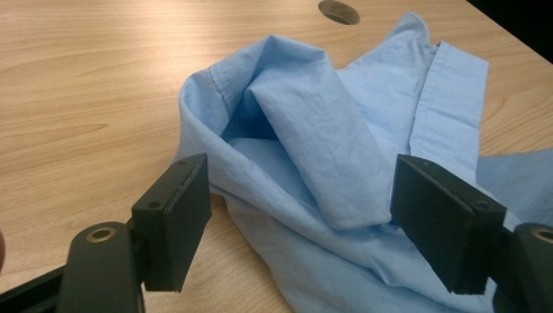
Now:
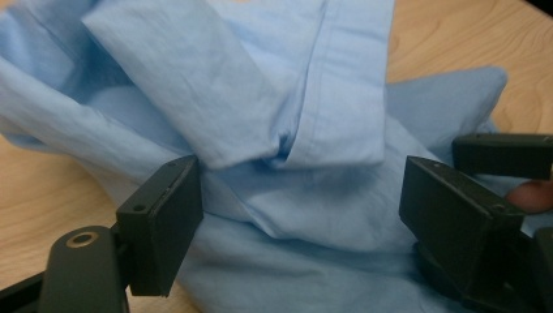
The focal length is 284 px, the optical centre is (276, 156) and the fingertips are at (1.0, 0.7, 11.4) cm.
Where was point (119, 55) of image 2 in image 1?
[277, 121]
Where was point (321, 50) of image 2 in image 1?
[419, 128]
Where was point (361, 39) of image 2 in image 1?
[454, 123]
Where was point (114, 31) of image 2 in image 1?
[277, 103]
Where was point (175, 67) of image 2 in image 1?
[324, 140]
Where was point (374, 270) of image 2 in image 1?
out of view
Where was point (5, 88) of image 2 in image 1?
[198, 140]
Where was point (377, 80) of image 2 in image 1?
[469, 162]
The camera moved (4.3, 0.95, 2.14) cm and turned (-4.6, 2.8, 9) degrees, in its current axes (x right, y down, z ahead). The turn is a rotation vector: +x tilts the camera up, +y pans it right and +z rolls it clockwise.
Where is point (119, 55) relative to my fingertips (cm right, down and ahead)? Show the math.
Match in image 1: (277, 121)
Lens distortion: small
Without the rotation = (277, 121) rotated by (4.6, -2.8, -9) degrees = (256, 99)
Parallax in x = 256 - 119 = 137 px
Pixels from centre = 256 - 276 = -20 px
Depth = (focal length · move right - pixels from centre · move ahead) / parallax = (284 · 4.3 - (-20) · 2.14) / 137 = (1221.2 - (-42.8)) / 137 = 1264 / 137 = 9.2 cm
Right of the camera = (x - centre x) · depth / focal length = (119 - 276) · 9.2 / 284 = -5.1 cm
Down from the camera = (y - centre y) · depth / focal length = (55 - 156) · 9.2 / 284 = -3.3 cm
From the fingertips = (right, down, depth) - fingertips = (-5.1, -3.3, 9.2) - (1.0, 0.7, 11.4) = (-6.1, -4.0, -2.2) cm
Between the fingers? no
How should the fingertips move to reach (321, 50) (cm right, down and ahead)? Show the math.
Match in image 1: (419, 128)
Lens distortion: small
Without the rotation = (419, 128) rotated by (4.6, -2.8, -9) degrees = (396, 85)
Parallax in x = 396 - 321 = 75 px
Pixels from centre = 396 - 276 = 120 px
Depth = (focal length · move right - pixels from centre · move ahead) / parallax = (284 · 4.3 - 120 · 2.14) / 75 = (1221.2 - 256.8) / 75 = 964.4 / 75 = 12.9 cm
Right of the camera = (x - centre x) · depth / focal length = (321 - 276) · 12.9 / 284 = 2.0 cm
Down from the camera = (y - centre y) · depth / focal length = (50 - 156) · 12.9 / 284 = -4.8 cm
From the fingertips = (right, down, depth) - fingertips = (2.0, -4.8, 12.9) - (1.0, 0.7, 11.4) = (1.0, -5.5, 1.5) cm
Between the fingers? no
